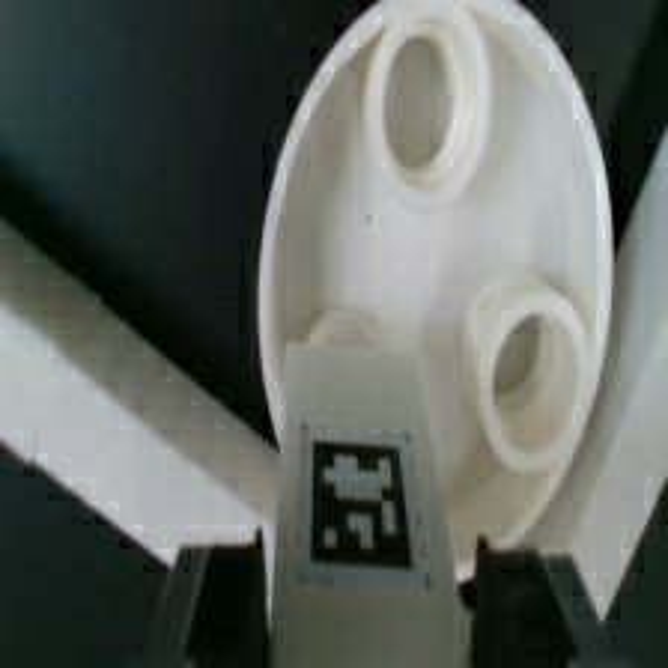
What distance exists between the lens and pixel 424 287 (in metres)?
0.16

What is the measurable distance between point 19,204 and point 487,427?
0.16 m

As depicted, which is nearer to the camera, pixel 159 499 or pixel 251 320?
pixel 159 499

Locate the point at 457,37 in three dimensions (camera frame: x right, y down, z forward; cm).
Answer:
(3.5, -4.8, 13.9)

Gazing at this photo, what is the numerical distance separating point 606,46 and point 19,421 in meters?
0.19

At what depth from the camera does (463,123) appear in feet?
0.47

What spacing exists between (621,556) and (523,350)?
0.160 feet

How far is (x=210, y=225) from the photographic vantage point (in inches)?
6.26

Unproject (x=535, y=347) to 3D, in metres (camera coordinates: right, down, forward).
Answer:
(0.067, 0.004, 0.162)

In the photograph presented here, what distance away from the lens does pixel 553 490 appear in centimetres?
15.1

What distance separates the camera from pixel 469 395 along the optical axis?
164 mm

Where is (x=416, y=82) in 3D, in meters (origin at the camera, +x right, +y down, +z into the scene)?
(0.024, -0.043, 0.147)

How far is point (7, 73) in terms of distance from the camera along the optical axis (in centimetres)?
14.7

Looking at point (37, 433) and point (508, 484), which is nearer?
point (37, 433)

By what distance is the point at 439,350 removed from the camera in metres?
0.16

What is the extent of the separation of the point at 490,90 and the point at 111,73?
117 millimetres

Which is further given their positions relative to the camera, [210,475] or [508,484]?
[508,484]

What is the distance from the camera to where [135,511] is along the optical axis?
0.461 ft

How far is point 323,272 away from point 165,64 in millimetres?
62

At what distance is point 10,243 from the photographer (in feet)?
0.47

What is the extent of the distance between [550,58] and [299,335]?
0.290 ft
